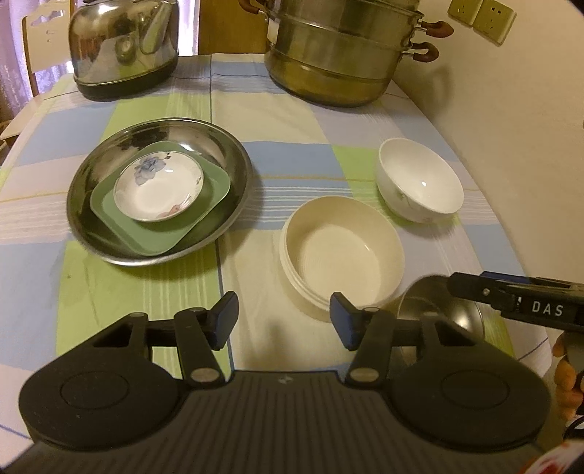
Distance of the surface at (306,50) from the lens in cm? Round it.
~37 cm
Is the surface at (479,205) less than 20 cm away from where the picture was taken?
no
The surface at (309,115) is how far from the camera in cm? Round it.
~43 cm
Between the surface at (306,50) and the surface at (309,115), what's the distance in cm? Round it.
~11 cm
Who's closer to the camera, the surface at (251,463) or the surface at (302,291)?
the surface at (251,463)
